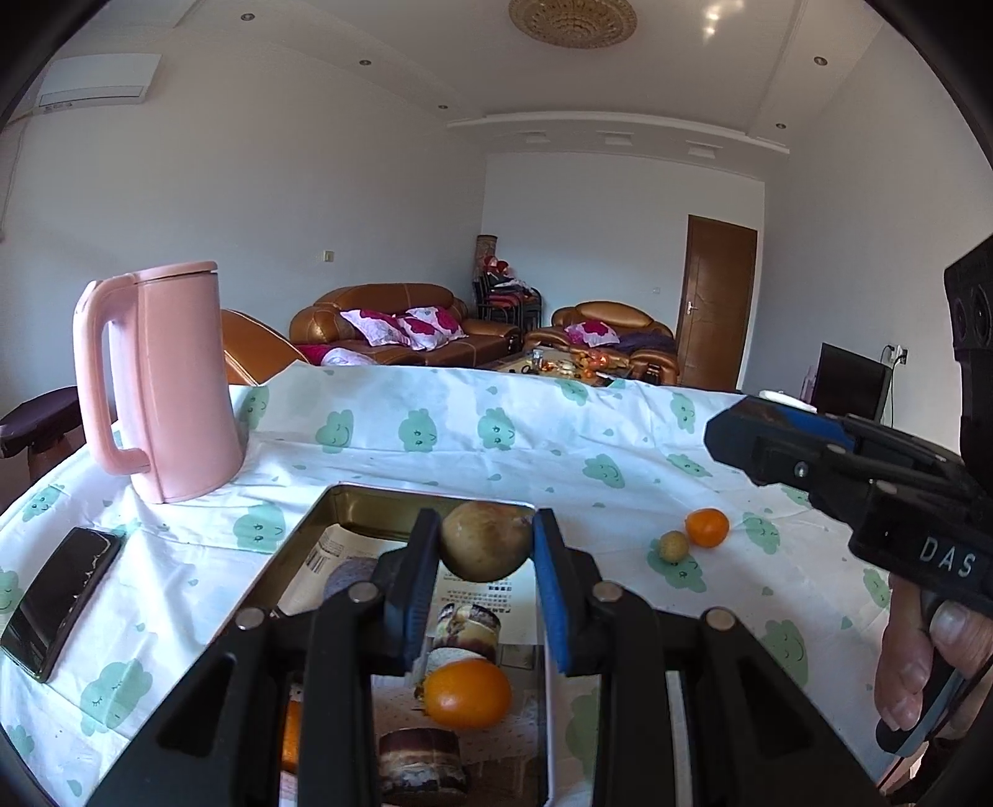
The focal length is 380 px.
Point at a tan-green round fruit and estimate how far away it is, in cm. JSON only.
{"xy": [488, 539], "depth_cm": 10.4}
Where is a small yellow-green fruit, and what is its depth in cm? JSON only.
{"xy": [674, 544], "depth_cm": 25.7}
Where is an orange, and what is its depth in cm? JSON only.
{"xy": [467, 693], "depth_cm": 13.3}
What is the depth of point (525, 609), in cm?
21.7
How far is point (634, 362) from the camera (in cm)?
321.8
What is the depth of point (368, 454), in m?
0.39
